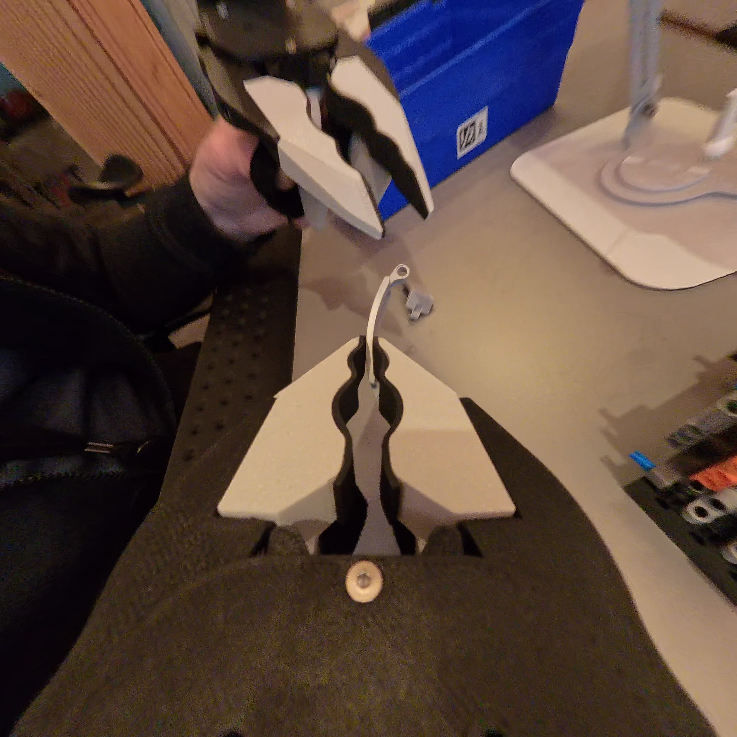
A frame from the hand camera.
**Question:** Is it the case that the thin curved grey strip at (x=379, y=303) is closer to the camera than the black perforated strip at (x=247, y=359)?
A: No
B: Yes
**Answer:** B

**Question:** How do the spot at (x=607, y=126) and the spot at (x=120, y=135) compare, which is closer to the camera?
A: the spot at (x=120, y=135)
B: the spot at (x=607, y=126)
**Answer:** B

**Question:** From where the camera is, is the spot at (x=511, y=63) the more distant one compared to the spot at (x=110, y=70)?
A: No
B: Yes
**Answer:** A

**Question:** When you look at this photo, can you tell me which of the two, the spot at (x=723, y=163) or the spot at (x=465, y=726), is positioned farther away from the camera that took it?
A: the spot at (x=465, y=726)
B: the spot at (x=723, y=163)
**Answer:** B

**Question:** From this vantage point, how far off is the spot at (x=450, y=346)?
A: 25 centimeters
B: 15 centimeters
**Answer:** A

